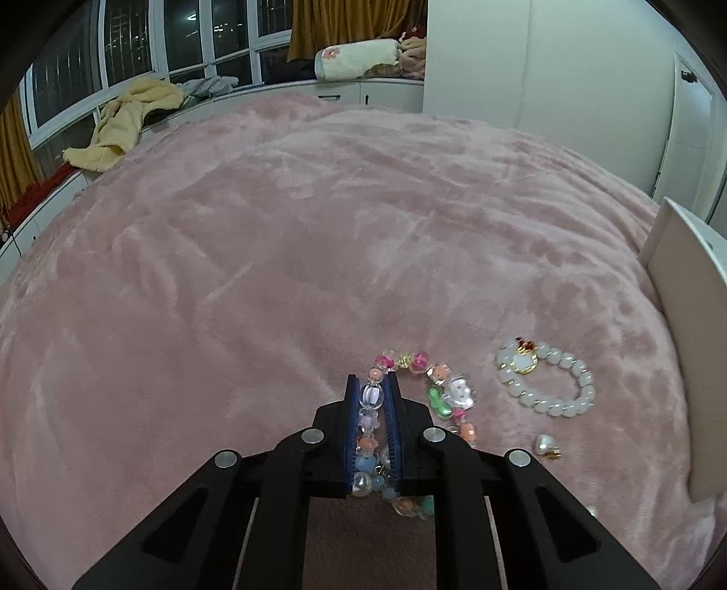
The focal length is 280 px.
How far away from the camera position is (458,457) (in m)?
0.066

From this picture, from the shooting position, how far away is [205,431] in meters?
0.114

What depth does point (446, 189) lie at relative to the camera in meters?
0.268

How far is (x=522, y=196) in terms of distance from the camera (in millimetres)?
272

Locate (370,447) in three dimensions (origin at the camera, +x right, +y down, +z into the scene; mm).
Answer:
(2, 53, 102)

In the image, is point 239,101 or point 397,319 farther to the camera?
point 239,101

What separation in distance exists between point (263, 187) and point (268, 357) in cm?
18.8

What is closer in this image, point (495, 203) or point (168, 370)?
point (168, 370)

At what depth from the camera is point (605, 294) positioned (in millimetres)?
174

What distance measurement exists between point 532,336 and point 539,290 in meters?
0.045

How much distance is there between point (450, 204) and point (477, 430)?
20.6 cm

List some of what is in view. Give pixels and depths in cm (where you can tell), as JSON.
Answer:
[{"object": "pink blanket", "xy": [273, 253], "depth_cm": 19.2}, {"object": "pale box", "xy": [681, 345]}, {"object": "coloured bracelet", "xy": [426, 390]}, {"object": "white bracelet", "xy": [545, 381]}, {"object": "small pearl earring", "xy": [546, 445], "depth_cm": 11.6}, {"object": "yellow cloth", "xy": [132, 118]}]

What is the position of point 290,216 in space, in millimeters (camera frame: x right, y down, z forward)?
(-64, -81, 220)

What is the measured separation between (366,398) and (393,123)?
0.511m

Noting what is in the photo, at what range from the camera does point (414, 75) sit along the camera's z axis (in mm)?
1018

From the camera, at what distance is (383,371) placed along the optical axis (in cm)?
13.4

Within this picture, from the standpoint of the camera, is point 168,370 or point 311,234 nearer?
point 168,370

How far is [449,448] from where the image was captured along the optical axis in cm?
6.9
